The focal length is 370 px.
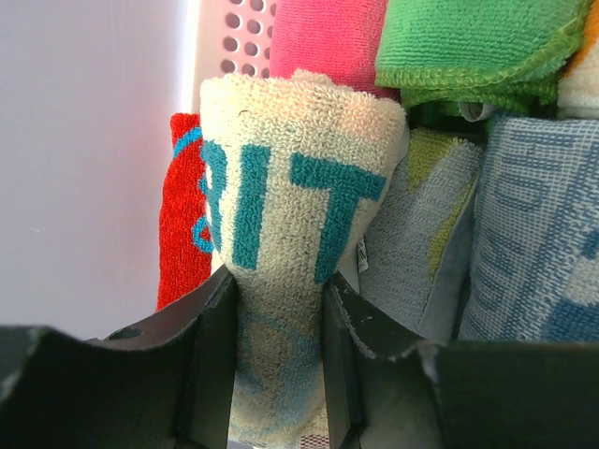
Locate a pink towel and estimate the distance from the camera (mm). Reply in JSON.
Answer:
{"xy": [328, 38], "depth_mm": 159}

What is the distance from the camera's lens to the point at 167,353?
59 millimetres

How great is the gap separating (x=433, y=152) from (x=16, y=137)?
17.9 cm

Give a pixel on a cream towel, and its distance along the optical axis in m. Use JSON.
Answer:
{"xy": [291, 187], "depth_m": 0.109}

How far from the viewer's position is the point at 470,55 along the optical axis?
10.5cm

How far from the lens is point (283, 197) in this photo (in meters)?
0.110

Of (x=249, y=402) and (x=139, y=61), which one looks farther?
(x=139, y=61)

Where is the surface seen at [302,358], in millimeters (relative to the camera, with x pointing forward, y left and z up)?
(129, -2, -47)

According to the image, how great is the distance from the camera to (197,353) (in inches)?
2.98

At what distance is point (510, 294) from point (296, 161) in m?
0.076

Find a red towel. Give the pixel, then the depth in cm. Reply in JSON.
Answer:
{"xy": [182, 215], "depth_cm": 16.6}

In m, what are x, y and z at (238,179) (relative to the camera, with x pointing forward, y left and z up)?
(0.111, 0.018, 0.014)

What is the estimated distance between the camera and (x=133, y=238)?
20.9cm

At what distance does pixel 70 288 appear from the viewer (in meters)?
0.196

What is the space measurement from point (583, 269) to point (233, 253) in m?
0.099

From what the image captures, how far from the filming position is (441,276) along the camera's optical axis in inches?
5.55

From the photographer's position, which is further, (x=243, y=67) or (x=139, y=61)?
(x=243, y=67)

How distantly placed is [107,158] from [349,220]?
137mm

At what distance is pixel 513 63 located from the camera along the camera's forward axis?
0.102 metres
